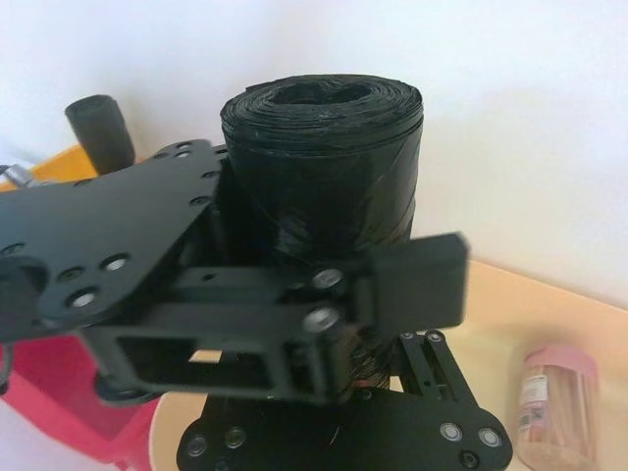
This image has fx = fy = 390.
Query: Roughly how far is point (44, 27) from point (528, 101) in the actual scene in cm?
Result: Approx. 48.4 centimeters
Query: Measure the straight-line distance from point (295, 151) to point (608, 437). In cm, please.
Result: Approx. 32.6 centimeters
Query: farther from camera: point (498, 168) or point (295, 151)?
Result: Point (498, 168)
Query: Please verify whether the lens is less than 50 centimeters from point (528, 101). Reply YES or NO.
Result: YES
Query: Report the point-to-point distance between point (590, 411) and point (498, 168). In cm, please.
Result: Approx. 17.9 centimeters
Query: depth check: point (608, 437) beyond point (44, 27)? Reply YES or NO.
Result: NO
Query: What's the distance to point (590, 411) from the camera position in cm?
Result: Approx. 26.3 centimeters
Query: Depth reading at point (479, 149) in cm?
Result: Approx. 26.6 centimeters
